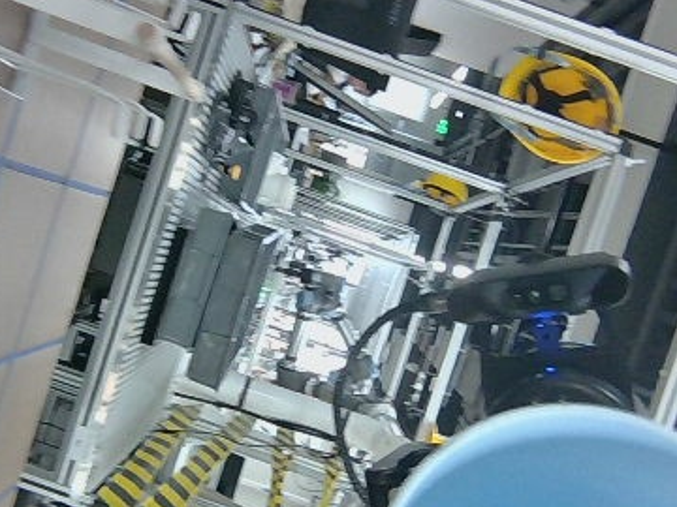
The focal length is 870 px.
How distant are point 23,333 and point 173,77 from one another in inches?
20.19

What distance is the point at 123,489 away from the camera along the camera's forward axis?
6.759 ft

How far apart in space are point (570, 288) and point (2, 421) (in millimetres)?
953

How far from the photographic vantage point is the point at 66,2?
0.614 metres

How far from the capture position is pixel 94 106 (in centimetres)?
112.4

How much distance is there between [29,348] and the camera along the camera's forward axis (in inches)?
46.40

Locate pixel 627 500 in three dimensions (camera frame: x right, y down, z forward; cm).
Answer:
(6.0, 5.1, 18.2)

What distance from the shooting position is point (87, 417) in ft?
6.220

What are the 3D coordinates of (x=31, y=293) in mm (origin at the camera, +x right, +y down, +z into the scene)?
(-399, 52, 1111)

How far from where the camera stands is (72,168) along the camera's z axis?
111.5 cm

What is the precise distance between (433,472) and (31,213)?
0.922 m

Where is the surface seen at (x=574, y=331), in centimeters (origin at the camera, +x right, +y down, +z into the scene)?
(13.0, 4.3, 48.7)

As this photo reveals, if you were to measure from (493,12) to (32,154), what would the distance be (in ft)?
2.570

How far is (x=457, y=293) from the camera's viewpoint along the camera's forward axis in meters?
0.470

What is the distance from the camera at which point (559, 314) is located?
44.6 cm

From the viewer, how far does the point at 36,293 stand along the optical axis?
3.738 feet
